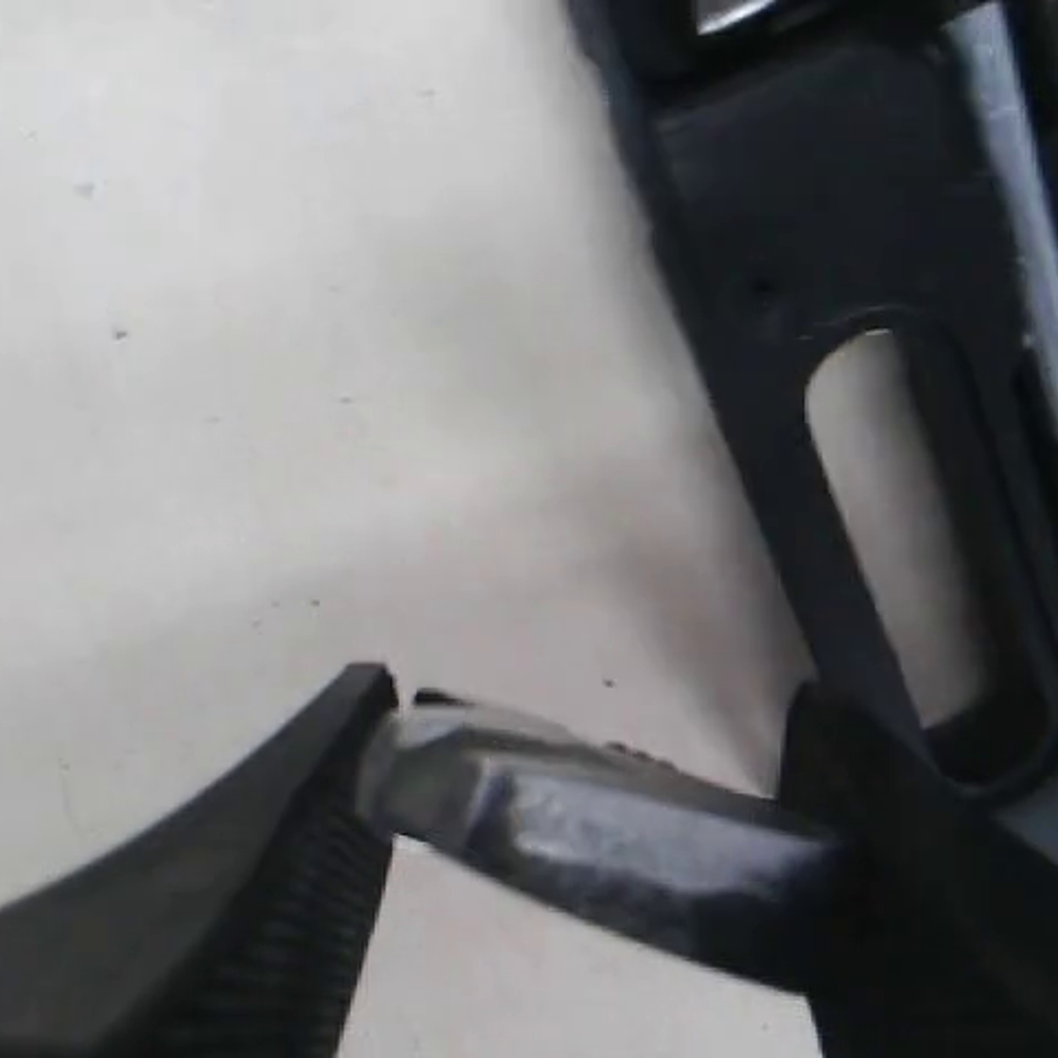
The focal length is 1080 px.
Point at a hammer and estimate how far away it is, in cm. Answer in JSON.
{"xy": [1043, 329], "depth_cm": 19.5}
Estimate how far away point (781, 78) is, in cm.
17.3
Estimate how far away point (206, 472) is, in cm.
20.6
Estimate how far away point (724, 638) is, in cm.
22.2
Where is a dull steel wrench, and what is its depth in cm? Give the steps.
Pixel: (567, 825)
Endpoints: (364, 750), (841, 920)
Apparent span = √((841 − 364)² + (920 − 750)²) = 506 px
Actual span ≈ 4.3 cm
Depth = focal length × actual span / apparent span = 1080 × 4.3 / 506 = 9.2 cm
